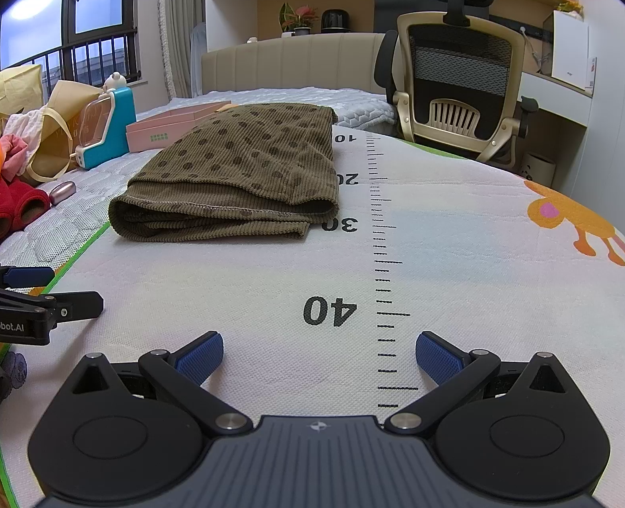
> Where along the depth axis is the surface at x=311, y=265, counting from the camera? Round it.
21 cm
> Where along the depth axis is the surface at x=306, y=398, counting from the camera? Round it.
13 cm
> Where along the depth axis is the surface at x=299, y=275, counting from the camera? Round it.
20 cm
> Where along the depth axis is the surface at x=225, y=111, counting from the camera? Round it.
33 cm
